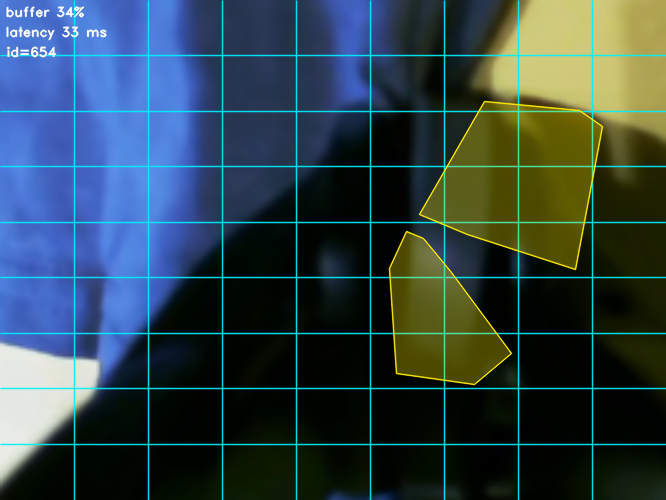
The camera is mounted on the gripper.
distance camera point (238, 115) Approx. 129 millimetres
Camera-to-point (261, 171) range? Approx. 131 millimetres
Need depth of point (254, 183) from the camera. Approx. 131 millimetres
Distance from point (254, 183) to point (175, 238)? Approx. 16 millimetres
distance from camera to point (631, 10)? Approx. 99 millimetres
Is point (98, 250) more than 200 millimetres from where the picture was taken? No
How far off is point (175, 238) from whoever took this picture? Approx. 139 millimetres
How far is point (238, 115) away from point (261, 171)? Approx. 9 millimetres
